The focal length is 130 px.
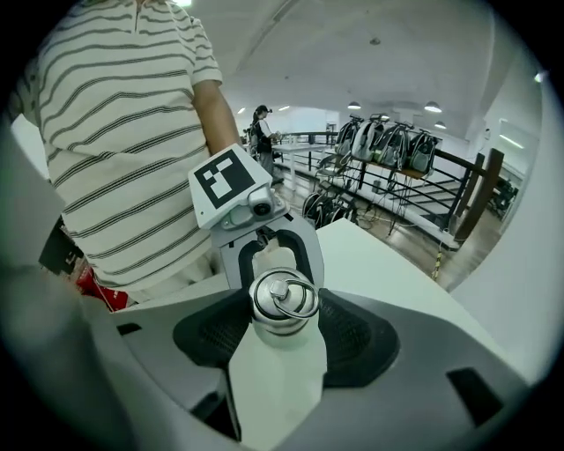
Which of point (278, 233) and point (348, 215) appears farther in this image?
point (348, 215)

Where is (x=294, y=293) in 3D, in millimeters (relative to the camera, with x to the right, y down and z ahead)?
(9, 52, 94)

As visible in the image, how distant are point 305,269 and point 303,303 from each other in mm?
42

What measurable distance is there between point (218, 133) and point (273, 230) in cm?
22.7

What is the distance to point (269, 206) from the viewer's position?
135mm

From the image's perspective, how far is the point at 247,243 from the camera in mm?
147

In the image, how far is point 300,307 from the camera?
0.09 m

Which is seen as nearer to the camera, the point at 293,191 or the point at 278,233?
the point at 278,233

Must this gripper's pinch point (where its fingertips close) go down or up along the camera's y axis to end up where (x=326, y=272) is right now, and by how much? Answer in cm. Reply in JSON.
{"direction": "down", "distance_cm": 3.9}

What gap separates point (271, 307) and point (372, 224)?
1832mm

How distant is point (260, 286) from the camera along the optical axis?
0.324 feet

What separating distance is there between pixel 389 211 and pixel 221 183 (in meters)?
2.19

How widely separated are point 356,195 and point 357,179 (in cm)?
26.8

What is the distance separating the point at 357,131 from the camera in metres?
1.14

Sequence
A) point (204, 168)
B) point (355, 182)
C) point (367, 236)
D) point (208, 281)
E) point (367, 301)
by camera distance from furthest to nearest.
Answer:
point (355, 182), point (367, 236), point (208, 281), point (204, 168), point (367, 301)

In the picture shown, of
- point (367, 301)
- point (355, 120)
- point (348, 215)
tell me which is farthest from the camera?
point (355, 120)

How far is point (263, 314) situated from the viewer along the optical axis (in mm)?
95

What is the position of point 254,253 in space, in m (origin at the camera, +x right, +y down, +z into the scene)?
(-0.037, 0.035, 0.167)

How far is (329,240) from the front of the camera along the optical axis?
1.010 feet

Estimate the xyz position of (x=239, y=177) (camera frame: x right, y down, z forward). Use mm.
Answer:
(-45, -50, 130)

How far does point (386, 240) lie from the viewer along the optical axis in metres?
1.30

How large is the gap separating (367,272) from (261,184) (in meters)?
0.26

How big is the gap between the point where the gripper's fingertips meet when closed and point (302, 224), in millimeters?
76

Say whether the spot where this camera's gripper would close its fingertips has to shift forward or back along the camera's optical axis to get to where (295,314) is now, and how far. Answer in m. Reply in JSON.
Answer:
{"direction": "back", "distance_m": 0.022}

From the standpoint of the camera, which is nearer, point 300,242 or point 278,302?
point 278,302

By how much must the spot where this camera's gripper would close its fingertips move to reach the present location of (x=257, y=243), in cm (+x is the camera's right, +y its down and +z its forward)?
(-2.3, -3.2, 4.8)

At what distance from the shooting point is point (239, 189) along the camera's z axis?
130 mm
